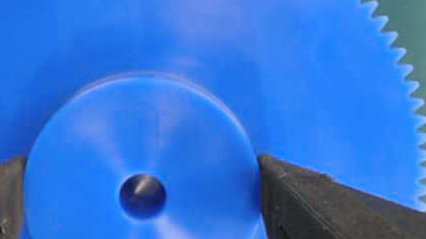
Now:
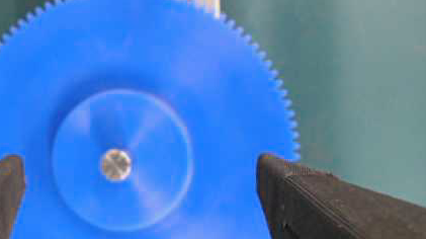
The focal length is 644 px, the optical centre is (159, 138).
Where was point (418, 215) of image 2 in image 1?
on the gripper
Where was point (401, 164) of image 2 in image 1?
out of view
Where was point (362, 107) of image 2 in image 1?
out of view
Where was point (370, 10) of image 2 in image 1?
out of view
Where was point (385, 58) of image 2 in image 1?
out of view
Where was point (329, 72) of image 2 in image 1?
out of view
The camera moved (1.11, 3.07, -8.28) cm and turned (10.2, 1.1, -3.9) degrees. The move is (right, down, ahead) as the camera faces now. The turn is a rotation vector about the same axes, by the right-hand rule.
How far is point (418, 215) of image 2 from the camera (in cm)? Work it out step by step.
In image 1: it moves with the camera, so can't triangulate
Estimated depth ≈ 11.1 cm
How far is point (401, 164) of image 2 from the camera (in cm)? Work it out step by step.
In image 1: out of view, so can't triangulate
Estimated depth ≈ 33.4 cm
